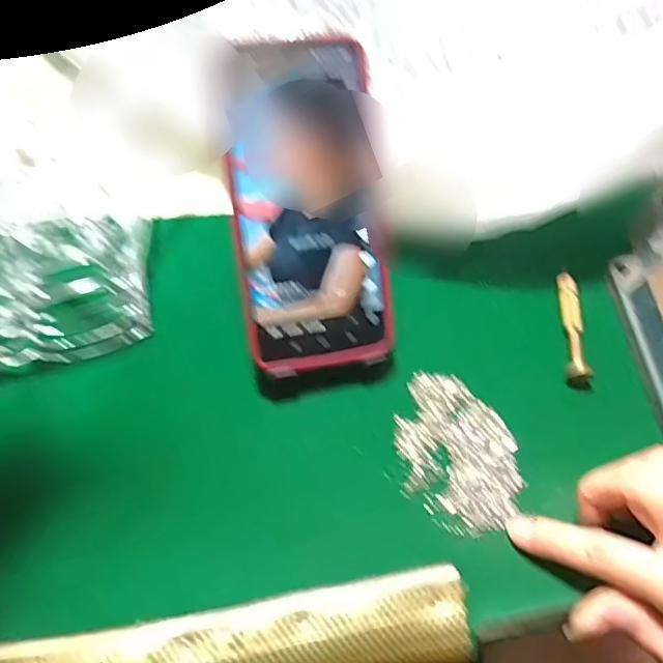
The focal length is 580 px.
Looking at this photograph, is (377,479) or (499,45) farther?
(499,45)

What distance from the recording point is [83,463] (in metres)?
0.308

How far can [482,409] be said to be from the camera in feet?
1.079

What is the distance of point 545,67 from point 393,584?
0.420m

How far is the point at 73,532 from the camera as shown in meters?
0.291

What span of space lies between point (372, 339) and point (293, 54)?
15.5 cm

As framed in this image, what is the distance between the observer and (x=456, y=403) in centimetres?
33.1

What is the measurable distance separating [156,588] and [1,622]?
70 mm

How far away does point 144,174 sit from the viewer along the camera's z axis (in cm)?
40.2

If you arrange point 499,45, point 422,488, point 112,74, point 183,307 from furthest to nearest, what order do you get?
point 499,45, point 112,74, point 183,307, point 422,488

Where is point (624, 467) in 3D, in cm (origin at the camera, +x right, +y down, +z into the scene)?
(13.7, 6.4, 27.0)

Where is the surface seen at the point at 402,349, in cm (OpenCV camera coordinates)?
(4.2, 1.1, 34.6)

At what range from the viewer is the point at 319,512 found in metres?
0.305

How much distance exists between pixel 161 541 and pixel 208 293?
14.6 cm

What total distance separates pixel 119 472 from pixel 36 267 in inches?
5.05

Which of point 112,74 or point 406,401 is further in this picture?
point 112,74

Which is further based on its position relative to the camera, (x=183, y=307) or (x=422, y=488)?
(x=183, y=307)

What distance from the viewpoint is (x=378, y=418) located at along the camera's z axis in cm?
32.4

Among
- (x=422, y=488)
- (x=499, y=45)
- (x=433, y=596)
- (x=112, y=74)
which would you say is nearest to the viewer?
(x=433, y=596)

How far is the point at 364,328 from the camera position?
0.323 metres

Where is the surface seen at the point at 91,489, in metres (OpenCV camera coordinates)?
(-0.125, 0.083, 0.302)

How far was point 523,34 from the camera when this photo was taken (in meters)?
0.490

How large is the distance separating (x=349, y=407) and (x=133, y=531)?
0.427 feet
